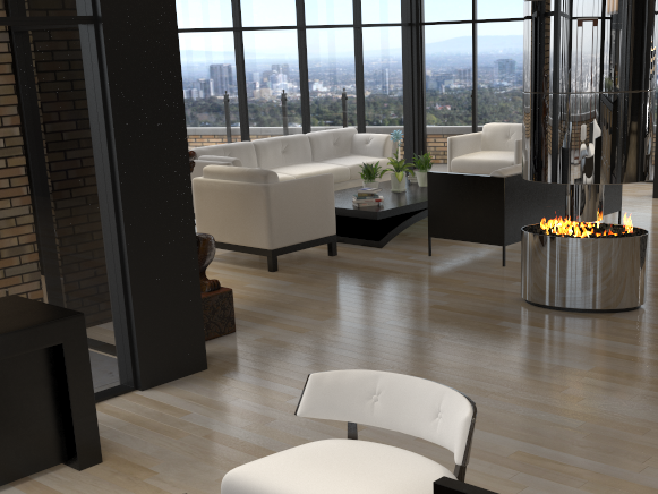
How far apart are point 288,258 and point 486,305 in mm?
2441

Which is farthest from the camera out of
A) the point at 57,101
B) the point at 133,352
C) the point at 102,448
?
the point at 133,352

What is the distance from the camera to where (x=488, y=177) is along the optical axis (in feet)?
27.4

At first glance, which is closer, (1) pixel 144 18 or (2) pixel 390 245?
(1) pixel 144 18

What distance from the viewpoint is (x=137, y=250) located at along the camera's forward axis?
560 cm

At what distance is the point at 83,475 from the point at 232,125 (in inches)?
283

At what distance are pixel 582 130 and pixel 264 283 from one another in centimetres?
289

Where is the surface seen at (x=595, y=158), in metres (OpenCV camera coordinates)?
(1.76, -0.58, 6.64)

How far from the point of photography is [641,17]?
646 centimetres

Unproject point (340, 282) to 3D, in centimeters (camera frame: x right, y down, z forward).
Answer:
(9, 29, 810)

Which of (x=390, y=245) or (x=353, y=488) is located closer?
(x=353, y=488)

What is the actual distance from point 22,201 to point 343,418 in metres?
2.31

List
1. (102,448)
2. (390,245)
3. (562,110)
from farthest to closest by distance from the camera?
(390,245) → (562,110) → (102,448)

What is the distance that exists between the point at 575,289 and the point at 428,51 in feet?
23.6

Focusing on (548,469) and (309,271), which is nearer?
(548,469)

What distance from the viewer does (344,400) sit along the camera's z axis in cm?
377

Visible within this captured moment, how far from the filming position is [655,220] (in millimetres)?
10141

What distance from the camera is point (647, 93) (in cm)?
658

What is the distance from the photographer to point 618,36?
21.2 ft

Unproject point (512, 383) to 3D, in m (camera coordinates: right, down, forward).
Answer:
(1.03, 0.76, 5.54)

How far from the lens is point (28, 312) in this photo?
4.63m

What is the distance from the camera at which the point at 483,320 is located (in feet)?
22.4

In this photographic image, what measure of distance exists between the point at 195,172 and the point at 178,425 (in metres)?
5.63
